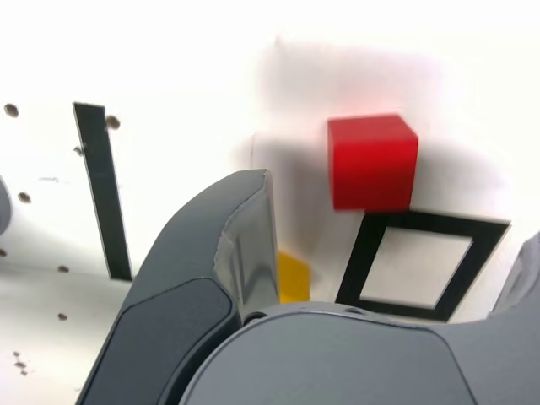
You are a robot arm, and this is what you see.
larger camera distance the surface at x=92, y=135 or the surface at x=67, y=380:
the surface at x=67, y=380
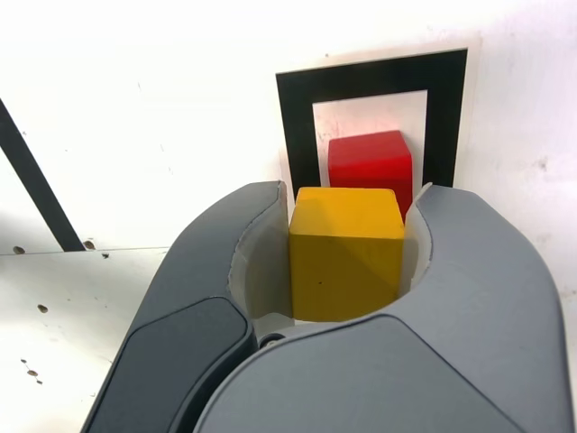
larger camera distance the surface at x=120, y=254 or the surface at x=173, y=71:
the surface at x=120, y=254
